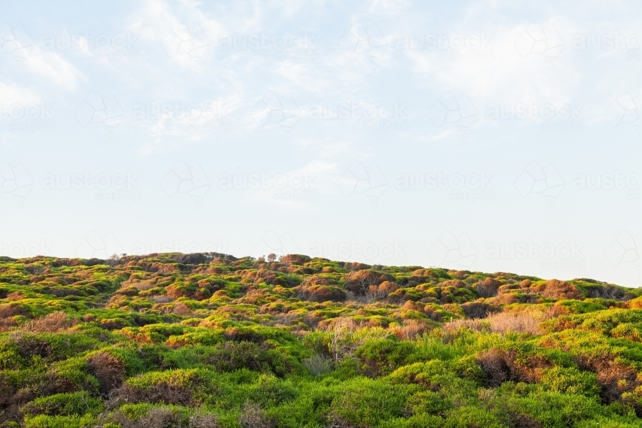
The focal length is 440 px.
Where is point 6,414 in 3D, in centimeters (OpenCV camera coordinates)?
(-604, 384, 845)

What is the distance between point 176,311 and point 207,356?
15747 mm

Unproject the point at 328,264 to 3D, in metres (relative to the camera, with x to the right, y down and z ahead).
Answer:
(0.93, 6.41, 55.66)

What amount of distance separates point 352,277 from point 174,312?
1949 cm

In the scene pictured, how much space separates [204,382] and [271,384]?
1478 millimetres

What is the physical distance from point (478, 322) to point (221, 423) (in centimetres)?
1131

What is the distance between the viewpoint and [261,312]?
1032 inches

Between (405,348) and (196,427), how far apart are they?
6234mm

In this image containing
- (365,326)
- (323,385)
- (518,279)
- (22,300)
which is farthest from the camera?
(518,279)

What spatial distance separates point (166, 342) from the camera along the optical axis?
1413 centimetres

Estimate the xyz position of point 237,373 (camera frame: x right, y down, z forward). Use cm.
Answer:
(-208, 400, 1101)

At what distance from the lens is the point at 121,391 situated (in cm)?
924

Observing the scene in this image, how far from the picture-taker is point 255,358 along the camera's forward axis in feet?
38.8

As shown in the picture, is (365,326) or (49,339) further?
(365,326)

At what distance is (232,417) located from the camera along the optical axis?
8.27 metres

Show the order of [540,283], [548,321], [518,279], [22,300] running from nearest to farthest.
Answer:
[548,321]
[22,300]
[540,283]
[518,279]

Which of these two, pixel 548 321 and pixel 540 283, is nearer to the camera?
pixel 548 321

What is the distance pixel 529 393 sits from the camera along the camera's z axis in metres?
9.20

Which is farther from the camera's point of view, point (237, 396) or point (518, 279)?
point (518, 279)

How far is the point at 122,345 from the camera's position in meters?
11.9

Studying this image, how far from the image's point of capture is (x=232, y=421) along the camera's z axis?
8.09 metres

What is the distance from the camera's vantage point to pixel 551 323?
46.3 feet

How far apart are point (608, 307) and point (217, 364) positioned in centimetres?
1771
